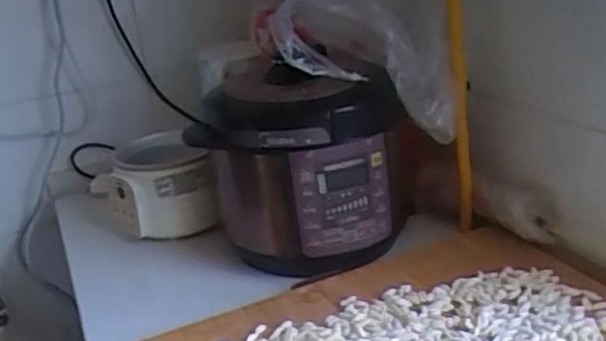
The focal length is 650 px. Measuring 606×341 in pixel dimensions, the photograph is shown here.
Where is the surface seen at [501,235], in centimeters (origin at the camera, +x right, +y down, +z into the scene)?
(27.0, 8.8, 88.9)

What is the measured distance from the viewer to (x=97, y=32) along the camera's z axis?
3.840 feet

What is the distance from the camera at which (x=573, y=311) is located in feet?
2.338

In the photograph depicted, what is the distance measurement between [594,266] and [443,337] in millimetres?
228

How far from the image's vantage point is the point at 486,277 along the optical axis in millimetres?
786

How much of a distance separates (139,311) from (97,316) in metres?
0.096

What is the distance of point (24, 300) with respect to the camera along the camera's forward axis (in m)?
1.254

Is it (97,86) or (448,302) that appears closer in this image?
(448,302)

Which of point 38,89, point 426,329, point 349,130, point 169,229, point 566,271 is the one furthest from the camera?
point 38,89

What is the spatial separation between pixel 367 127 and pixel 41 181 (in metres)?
0.679

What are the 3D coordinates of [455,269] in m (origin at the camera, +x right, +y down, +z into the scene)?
(0.193, 0.125, 0.825)

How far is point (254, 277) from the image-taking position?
0.917 metres

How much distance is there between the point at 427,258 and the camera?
33.52 inches

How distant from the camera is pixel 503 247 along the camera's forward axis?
33.77 inches

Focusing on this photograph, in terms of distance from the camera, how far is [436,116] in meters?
0.818

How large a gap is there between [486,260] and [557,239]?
0.107 meters

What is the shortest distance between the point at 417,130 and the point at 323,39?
0.203 meters

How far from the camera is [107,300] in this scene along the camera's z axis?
1099 mm

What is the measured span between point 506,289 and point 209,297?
43.5cm

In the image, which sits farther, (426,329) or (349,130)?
(349,130)

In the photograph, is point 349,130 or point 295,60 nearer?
point 295,60

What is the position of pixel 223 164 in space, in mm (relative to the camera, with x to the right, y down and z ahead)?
(-108, -8, 893)

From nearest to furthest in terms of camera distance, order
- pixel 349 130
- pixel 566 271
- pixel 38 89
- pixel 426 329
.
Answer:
pixel 426 329, pixel 566 271, pixel 349 130, pixel 38 89
